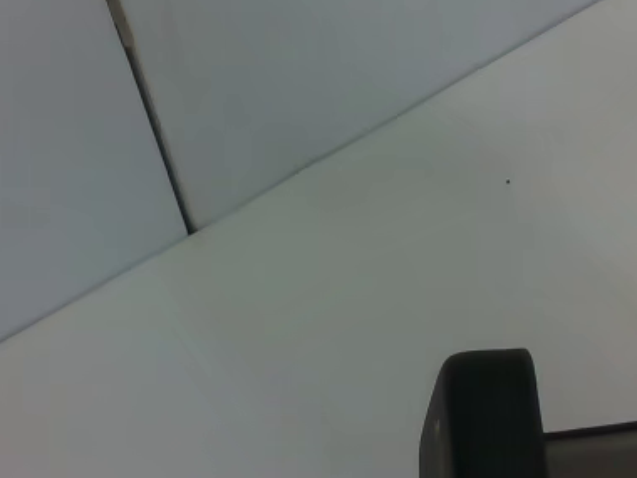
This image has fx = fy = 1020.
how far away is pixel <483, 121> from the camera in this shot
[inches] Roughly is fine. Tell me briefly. The depth of pixel <483, 121> is 19 in.
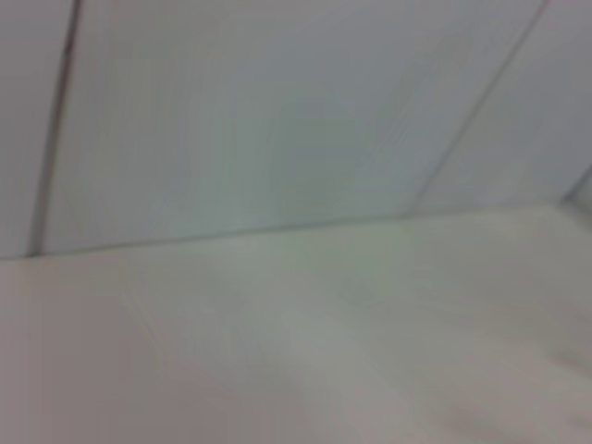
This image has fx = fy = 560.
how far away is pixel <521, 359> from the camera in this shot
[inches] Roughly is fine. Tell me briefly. The depth of pixel <521, 359> is 21 in.
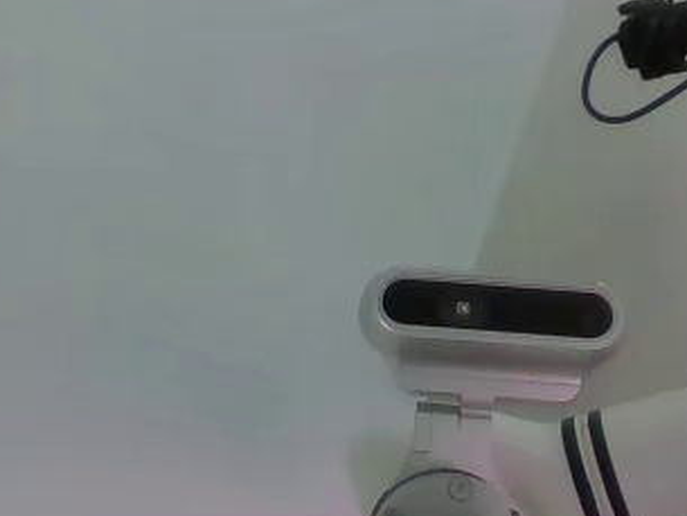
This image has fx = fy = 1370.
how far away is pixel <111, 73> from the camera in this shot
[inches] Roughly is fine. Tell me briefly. The depth of pixel <111, 73> is 34 in.
